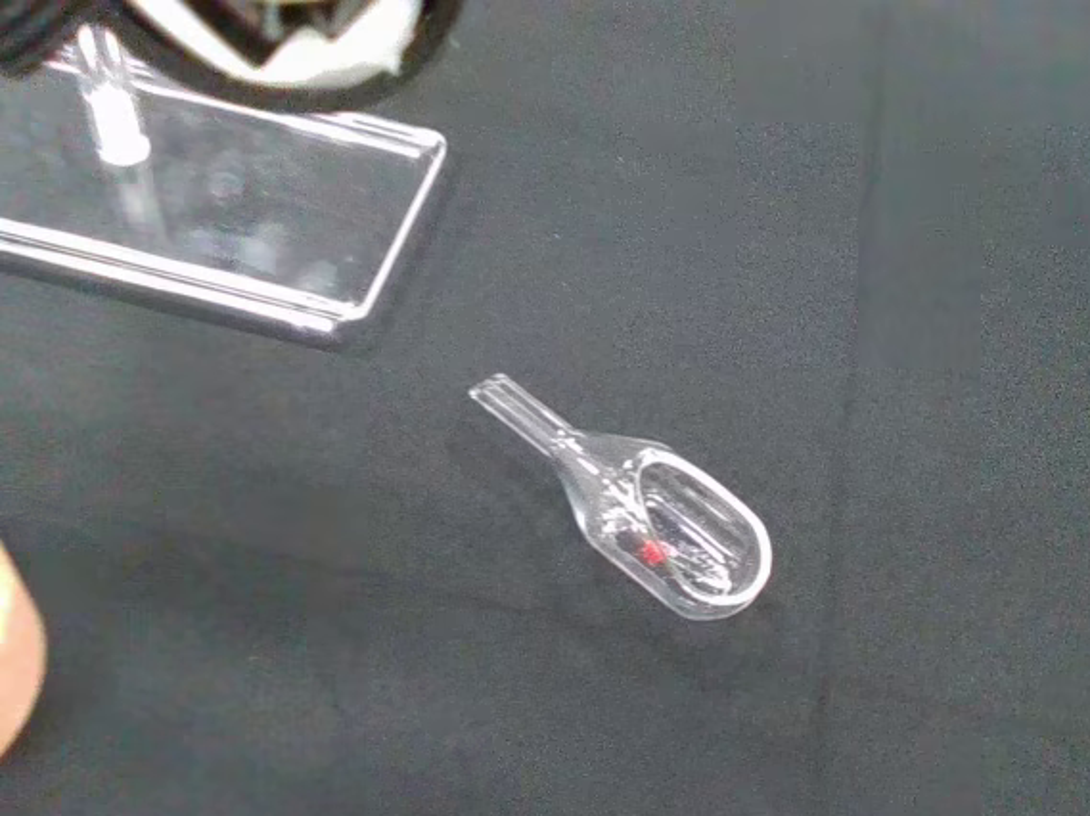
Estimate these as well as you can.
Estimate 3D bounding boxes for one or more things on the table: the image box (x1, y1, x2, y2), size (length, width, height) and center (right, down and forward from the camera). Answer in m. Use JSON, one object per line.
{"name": "clear glass scoop", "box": [469, 375, 772, 621], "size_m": [0.103, 0.029, 0.027], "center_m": [0.018, 0.023, 0.335]}

